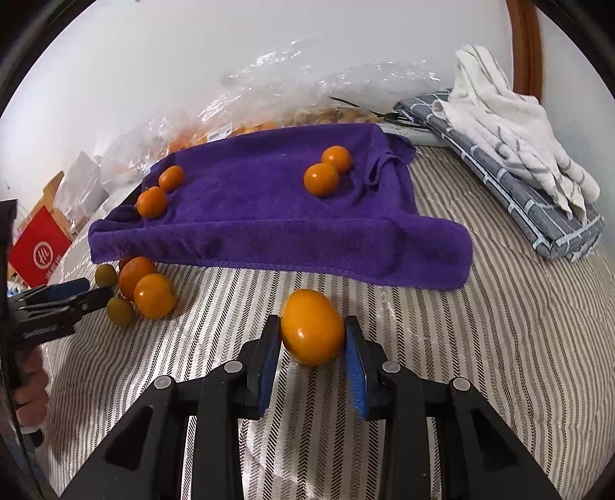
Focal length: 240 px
Is the spot at [191, 404] nearer than 10 cm to the camera or not? Return a boolean.

true

farther from camera: the spot at [225, 255] than the spot at [244, 325]? Return a boolean.

true

Need depth of the spot at [148, 102] from the camera.

37.2 cm

The spot at [352, 189] is it farther from camera than the spot at [153, 305]? Return a boolean.

true

Please give distance of the spot at [148, 102] from the spot at [352, 189].

56.5 cm

Give the depth of the spot at [349, 331] relative to the camera.

10.4 cm

Not the pixel distance, the real one: how far is the spot at [349, 331] from the spot at [153, 305]?

13.2 cm

